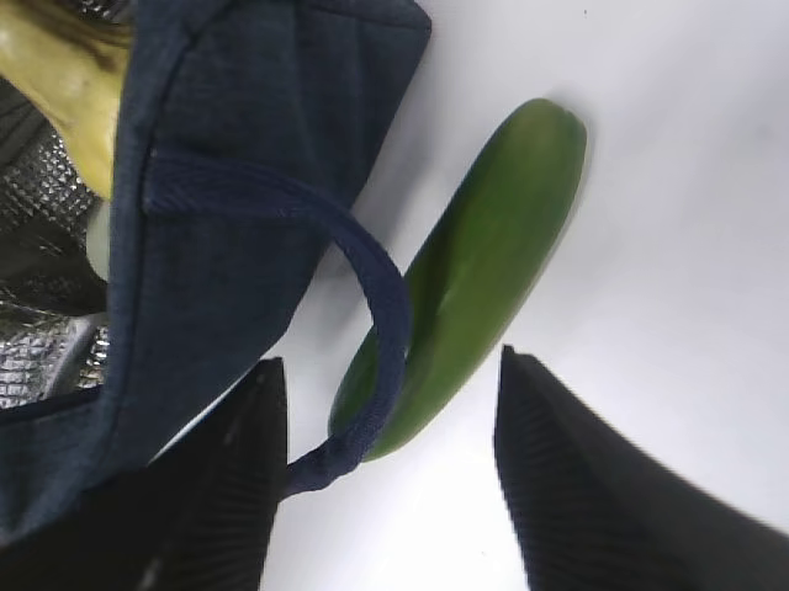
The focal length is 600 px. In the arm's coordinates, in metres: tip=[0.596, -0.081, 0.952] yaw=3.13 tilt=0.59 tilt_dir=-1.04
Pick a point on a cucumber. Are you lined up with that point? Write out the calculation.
Cucumber: pixel (475, 270)
Spot straight below the gripper: (491, 357)
Error right in the image ≈ -0.003 m
Error up in the image ≈ 0.035 m
Image right, in the arm's axes = (cos(yaw), sin(yaw)) = (cos(3.13), sin(3.13)) = (-1.000, 0.012)
Image up, in the arm's axes = (-sin(yaw), cos(yaw)) = (-0.012, -1.000)
Move = error right × image right + error up × image up = -0.003 × (-1.000, 0.012) + 0.035 × (-0.012, -1.000) = (0.003, -0.035) m
New position = tip + move = (0.596, -0.081) + (0.003, -0.035) = (0.599, -0.116) m
Length of the move = √(0.003² + (-0.035)²) = 0.035 m
Lined up (within 0.02 m)? 0.035 ≥ 0.02, so no
